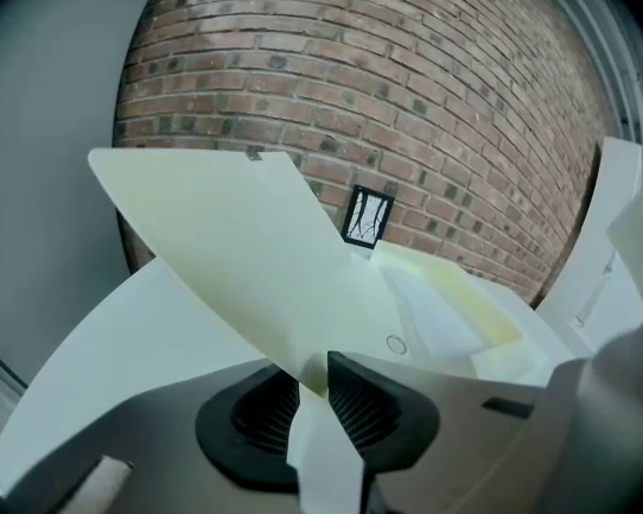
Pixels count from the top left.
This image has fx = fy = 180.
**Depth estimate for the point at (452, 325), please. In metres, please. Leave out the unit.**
0.254

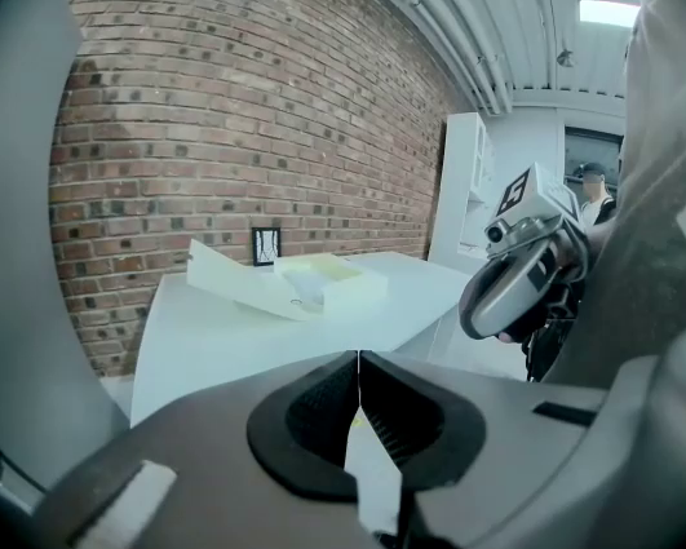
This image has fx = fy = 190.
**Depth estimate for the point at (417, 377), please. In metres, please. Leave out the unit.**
0.078

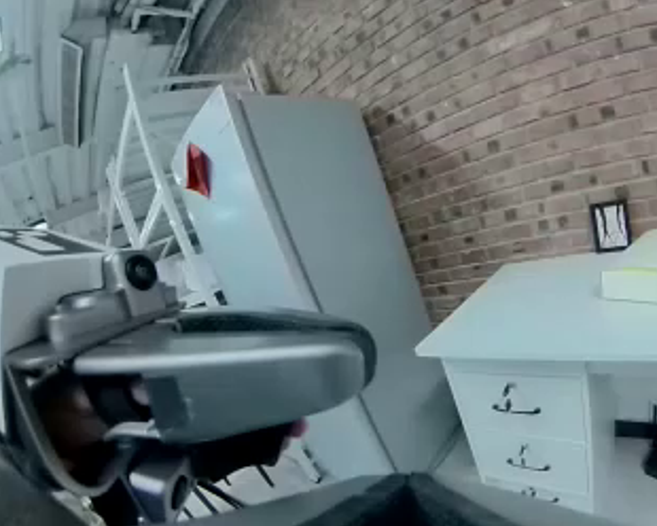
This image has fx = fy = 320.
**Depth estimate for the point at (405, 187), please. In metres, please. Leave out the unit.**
1.446

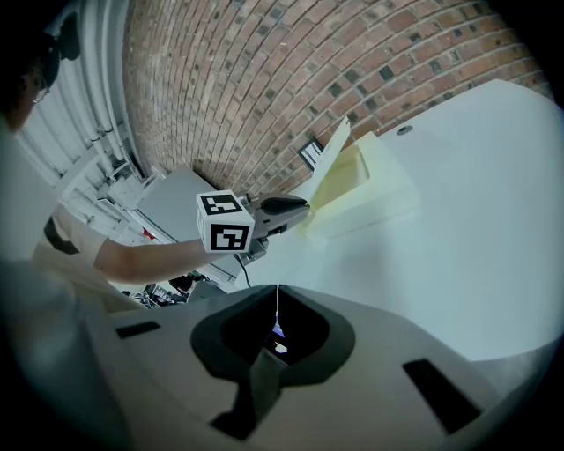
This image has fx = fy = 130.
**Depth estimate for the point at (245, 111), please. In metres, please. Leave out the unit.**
0.507

